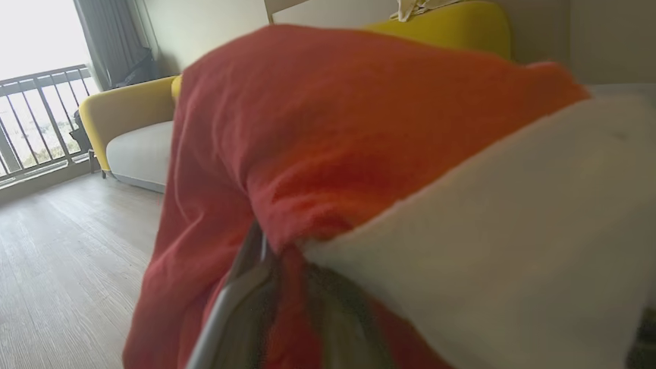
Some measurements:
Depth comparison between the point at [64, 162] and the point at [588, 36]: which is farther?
The point at [64, 162]
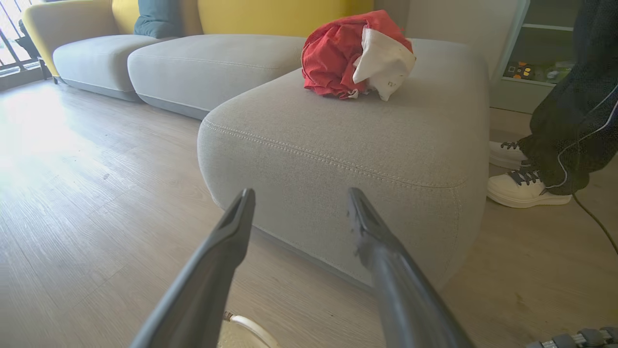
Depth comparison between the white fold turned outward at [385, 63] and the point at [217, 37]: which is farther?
The point at [217, 37]
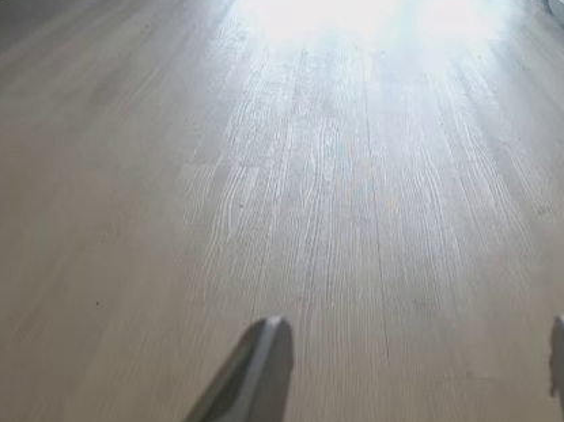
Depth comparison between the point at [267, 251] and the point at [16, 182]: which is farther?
The point at [16, 182]
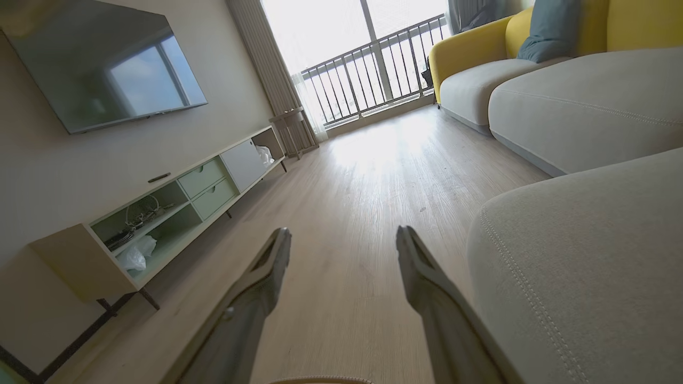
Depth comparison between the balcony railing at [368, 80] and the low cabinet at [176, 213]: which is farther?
The balcony railing
